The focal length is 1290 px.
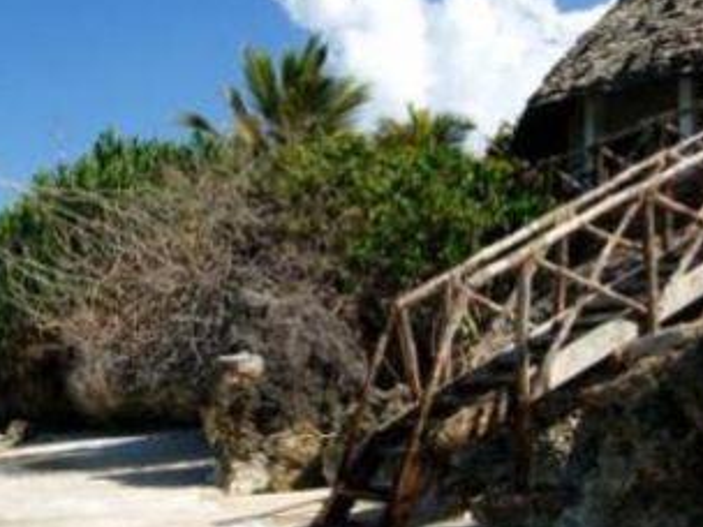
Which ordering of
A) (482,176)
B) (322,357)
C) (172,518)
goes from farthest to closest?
(482,176) → (322,357) → (172,518)

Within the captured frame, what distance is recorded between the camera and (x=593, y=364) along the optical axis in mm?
7968

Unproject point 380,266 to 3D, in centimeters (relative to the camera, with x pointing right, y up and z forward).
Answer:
(30, -4, 1346)

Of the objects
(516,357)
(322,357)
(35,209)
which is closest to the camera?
(516,357)

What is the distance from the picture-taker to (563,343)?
7.95 metres

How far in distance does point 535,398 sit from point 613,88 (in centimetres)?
847

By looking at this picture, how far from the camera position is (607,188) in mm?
9015

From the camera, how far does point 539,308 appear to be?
34.8 feet

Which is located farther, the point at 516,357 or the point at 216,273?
the point at 216,273

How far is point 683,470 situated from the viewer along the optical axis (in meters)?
7.81

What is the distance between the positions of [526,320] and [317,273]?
242 inches

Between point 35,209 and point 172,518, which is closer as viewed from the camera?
point 172,518

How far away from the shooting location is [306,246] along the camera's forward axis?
14.0 meters

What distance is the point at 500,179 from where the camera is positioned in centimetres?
1450

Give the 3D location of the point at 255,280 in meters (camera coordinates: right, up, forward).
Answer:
(-1.03, -0.19, 13.76)

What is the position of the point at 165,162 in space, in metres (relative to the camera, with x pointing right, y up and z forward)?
(-2.79, 1.50, 19.16)

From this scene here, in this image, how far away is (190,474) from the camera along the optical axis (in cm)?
1384

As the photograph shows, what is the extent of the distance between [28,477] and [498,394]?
877cm

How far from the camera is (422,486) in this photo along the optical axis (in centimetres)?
766

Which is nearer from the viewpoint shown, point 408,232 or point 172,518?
point 172,518

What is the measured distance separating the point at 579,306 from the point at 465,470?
1347 mm

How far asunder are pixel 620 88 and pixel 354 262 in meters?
4.40

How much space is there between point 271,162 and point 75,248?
533cm
